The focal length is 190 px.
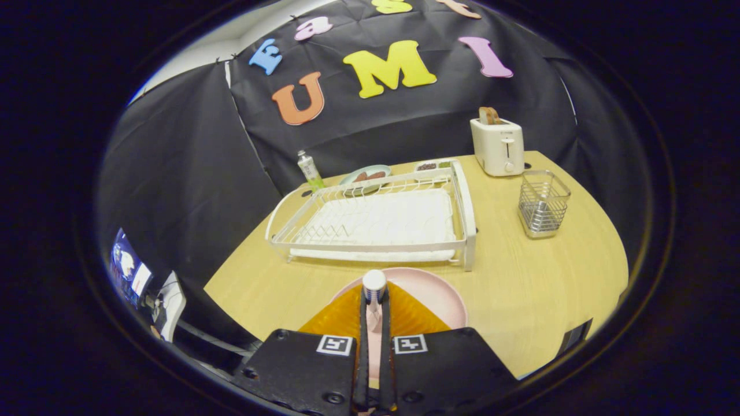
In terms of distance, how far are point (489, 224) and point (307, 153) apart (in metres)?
0.893

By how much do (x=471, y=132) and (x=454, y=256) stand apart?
0.652 m

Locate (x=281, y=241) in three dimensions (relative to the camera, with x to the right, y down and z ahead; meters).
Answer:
(-0.227, 0.081, 0.404)

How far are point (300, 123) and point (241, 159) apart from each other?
40.6 centimetres

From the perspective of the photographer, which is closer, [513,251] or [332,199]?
[513,251]

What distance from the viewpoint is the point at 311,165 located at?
629 millimetres

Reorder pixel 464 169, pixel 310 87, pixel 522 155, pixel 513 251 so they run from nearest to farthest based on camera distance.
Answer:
pixel 513 251 → pixel 522 155 → pixel 464 169 → pixel 310 87

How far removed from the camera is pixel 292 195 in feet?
2.839

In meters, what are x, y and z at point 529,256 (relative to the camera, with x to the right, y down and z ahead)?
(0.251, 0.083, 0.216)

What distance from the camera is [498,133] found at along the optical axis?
0.355 metres

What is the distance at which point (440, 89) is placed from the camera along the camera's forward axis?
0.564 metres

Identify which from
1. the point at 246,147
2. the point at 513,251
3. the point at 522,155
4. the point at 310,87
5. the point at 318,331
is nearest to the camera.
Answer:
the point at 318,331

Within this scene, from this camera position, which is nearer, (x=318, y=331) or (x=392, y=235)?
(x=318, y=331)

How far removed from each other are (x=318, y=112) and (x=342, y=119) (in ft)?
0.436

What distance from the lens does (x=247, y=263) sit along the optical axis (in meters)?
0.467

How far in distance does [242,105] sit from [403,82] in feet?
3.074

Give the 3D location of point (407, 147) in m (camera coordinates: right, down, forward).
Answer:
(0.142, -0.323, 0.760)

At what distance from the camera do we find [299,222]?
574 millimetres

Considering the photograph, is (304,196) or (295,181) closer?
(304,196)

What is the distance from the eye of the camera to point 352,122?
741mm

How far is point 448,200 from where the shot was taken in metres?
0.415

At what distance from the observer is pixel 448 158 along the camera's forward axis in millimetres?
667

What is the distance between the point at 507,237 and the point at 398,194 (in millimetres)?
305
